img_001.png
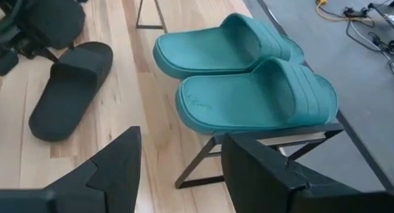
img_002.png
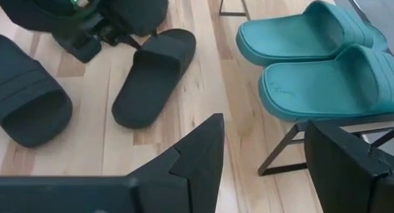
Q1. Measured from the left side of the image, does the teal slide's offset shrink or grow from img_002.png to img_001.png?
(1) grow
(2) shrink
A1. 2

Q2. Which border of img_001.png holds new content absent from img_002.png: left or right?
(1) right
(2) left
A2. 1

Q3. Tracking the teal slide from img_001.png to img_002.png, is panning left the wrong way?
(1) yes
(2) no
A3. 1

